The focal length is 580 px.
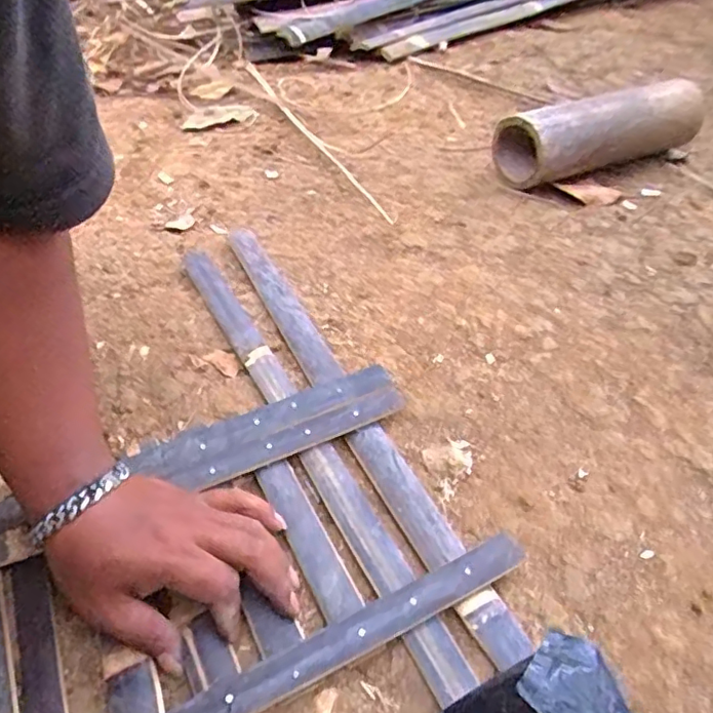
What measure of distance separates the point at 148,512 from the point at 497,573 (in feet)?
0.76

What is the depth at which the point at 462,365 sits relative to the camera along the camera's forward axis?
21.90 inches

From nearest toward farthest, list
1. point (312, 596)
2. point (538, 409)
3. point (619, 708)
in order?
1. point (619, 708)
2. point (312, 596)
3. point (538, 409)

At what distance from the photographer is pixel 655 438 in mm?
503

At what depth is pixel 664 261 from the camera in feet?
2.20

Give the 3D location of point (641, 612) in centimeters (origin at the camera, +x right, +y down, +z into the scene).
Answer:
(19.7, 17.7, 40.4)

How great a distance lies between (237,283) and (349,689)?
0.41 metres

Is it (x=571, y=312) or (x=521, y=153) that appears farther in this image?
(x=521, y=153)

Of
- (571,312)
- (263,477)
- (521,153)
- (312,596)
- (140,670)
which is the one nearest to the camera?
(140,670)

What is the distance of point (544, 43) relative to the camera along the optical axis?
1.16 m

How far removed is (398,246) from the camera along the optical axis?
69.0 centimetres

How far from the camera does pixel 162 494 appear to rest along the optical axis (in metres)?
0.39

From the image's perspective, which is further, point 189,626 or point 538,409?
point 538,409

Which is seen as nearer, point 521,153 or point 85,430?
point 85,430

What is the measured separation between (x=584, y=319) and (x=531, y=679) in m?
0.45

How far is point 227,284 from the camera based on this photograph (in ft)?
2.02

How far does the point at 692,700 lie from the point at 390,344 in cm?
35.5

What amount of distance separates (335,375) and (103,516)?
22.6cm

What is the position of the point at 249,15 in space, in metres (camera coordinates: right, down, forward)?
(-0.203, -0.647, 1.102)

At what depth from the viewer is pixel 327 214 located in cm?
73.5

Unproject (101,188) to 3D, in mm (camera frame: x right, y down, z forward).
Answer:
(-131, -86, 298)

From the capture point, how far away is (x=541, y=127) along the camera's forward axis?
0.72 metres

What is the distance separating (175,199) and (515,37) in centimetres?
77.7
